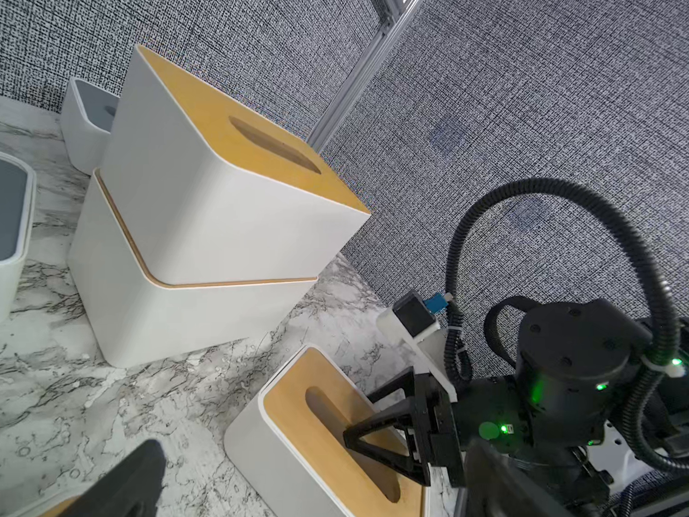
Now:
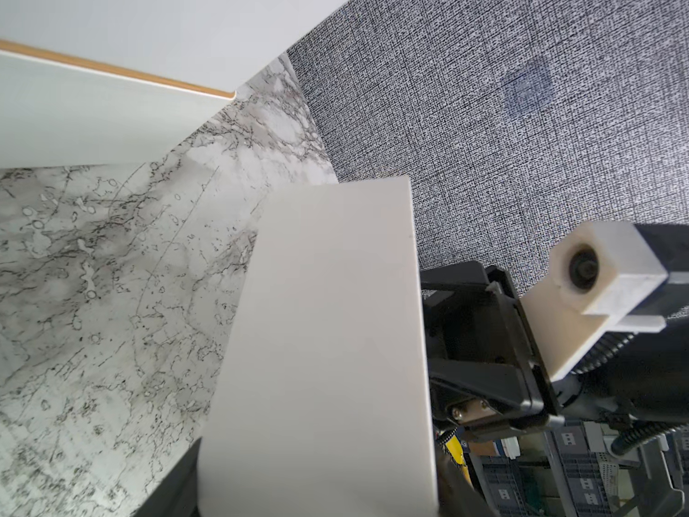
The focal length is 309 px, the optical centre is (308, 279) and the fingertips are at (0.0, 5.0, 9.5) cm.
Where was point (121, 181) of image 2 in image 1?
[257, 345]
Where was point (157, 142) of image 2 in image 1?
[271, 320]
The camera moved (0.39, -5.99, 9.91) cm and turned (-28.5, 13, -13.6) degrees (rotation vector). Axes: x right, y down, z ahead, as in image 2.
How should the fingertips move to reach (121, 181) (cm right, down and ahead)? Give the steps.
In image 1: (257, 345)
Lens distortion: small
Without the rotation = (257, 345) rotated by (28.5, -13, 13.6) degrees = (181, 163)
Shift in x = 181 - 121 = 60 px
Pixels from centre = 181 - 308 = -127 px
Depth = (focal length * move right - pixels from centre * move ahead) / shift = (309 * 0.39 - (-127) * 9.91) / 60 = (120.51 - (-1258.57)) / 60 = 1379.08 / 60 = 23.0 cm
Right of the camera: about -14.0 cm
Down from the camera: about -6.8 cm
Offset = (right, down, depth) - fingertips = (-14.0, -6.8, 23.0) - (0.0, 5.0, 9.5) = (-14.0, -11.8, 13.5) cm
If I closed now, would that point be between the fingertips? no
